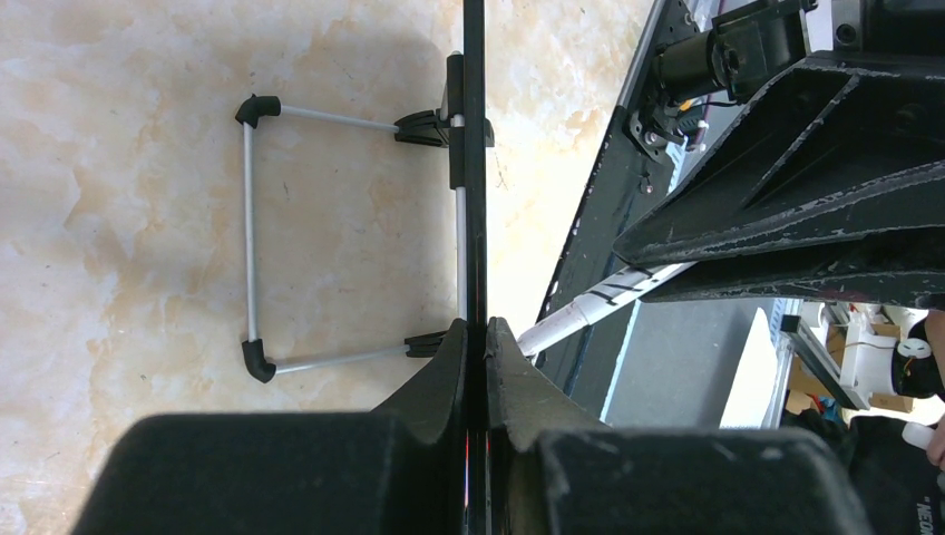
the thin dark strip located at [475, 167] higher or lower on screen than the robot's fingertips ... higher
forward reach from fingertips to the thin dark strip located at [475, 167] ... 2.2 cm
